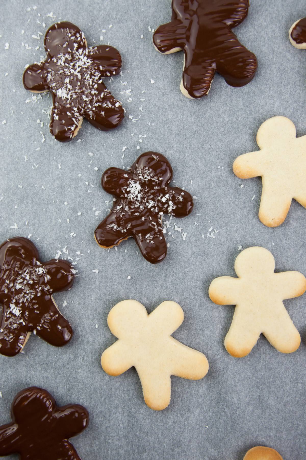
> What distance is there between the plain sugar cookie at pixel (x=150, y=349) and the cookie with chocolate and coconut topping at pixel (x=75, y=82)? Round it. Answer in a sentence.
The straight-line distance between the plain sugar cookie at pixel (x=150, y=349) and the cookie with chocolate and coconut topping at pixel (x=75, y=82) is 0.19 m.
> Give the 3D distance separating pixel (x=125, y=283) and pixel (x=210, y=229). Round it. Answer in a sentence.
The distance separating pixel (x=125, y=283) and pixel (x=210, y=229) is roughly 0.07 m.
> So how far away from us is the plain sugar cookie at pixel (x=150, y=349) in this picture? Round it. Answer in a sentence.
The camera is separated from the plain sugar cookie at pixel (x=150, y=349) by 0.33 m.
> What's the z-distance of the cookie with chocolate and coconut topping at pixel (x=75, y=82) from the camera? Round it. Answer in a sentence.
Looking through the camera, the cookie with chocolate and coconut topping at pixel (x=75, y=82) is about 0.34 m away.
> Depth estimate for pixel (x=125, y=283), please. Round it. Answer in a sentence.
From the viewpoint of this photo, pixel (x=125, y=283) is 0.34 m away.
